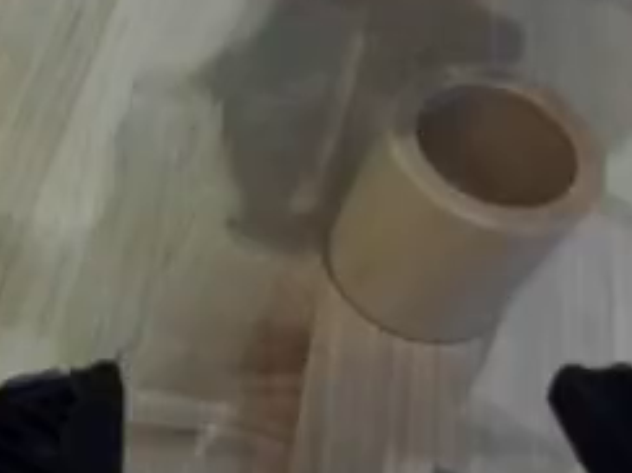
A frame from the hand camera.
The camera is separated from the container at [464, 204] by 25.4 centimetres.
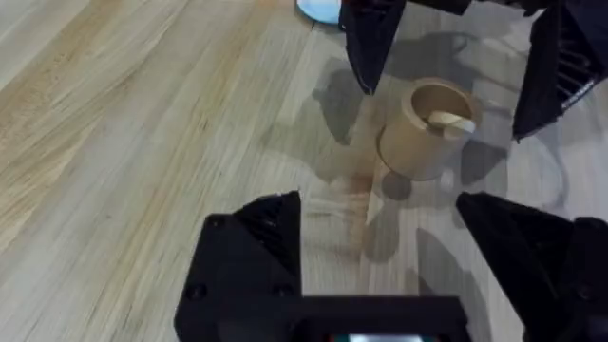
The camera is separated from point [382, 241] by 25.3 centimetres.
